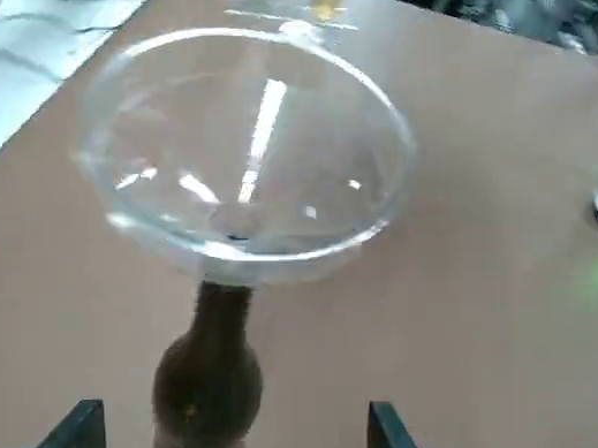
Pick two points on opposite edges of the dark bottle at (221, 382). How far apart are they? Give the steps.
Actual size ≈ 7.9 cm
Edges: (156, 374), (262, 387)
Size in the image = √((262 - 156)² + (387 - 374)²) = 107 px
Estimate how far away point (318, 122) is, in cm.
20.0
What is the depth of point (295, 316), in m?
0.544
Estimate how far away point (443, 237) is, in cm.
66.6
